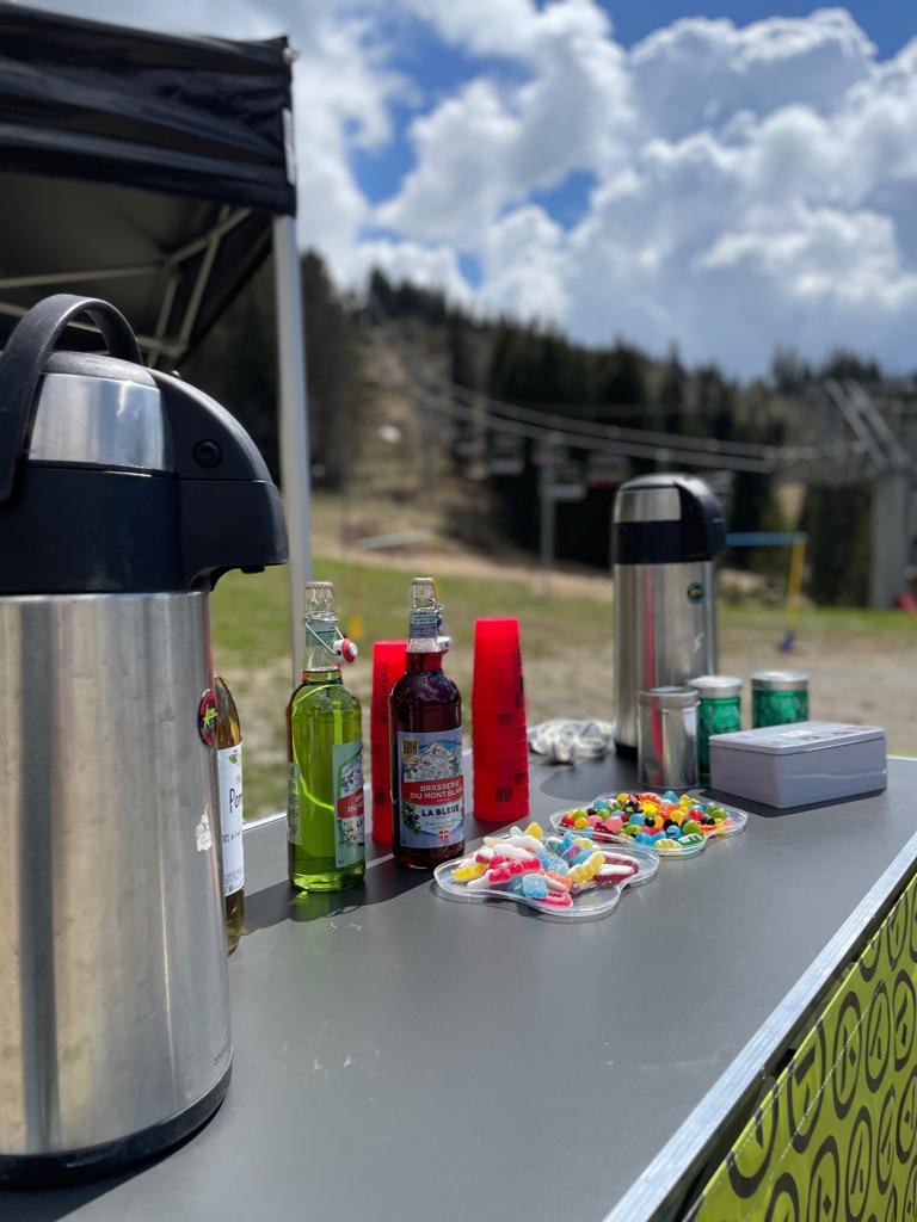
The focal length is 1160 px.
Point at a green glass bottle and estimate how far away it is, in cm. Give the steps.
Location: (325, 758)
Opposite edges: (322, 581), (327, 889)
Span in the image = sqrt((327 - 322)^2 + (889 - 581)^2) = 308 px
True span: about 31.8 cm
Distance from the camera = focal length * true span / span in the image = 1160 * 31.8 / 308 = 119.8 cm
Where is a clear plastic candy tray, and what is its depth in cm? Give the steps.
Location: (579, 903)
Opposite edges: (441, 892), (656, 874)
Span in the image = sqrt((656 - 441)^2 + (892 - 874)^2) = 216 px
True span: about 22.5 cm
Distance from the camera = focal length * true span / span in the image = 1160 * 22.5 / 216 = 120.8 cm
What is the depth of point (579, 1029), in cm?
97.4
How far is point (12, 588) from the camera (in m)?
0.772
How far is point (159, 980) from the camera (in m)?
0.823
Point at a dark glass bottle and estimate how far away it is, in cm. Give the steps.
Location: (425, 744)
Opposite edges: (423, 576), (428, 868)
Span in the image = sqrt((428 - 423)^2 + (868 - 576)^2) = 292 px
True span: about 31.2 cm
Distance from the camera = focal length * true span / span in the image = 1160 * 31.2 / 292 = 123.9 cm
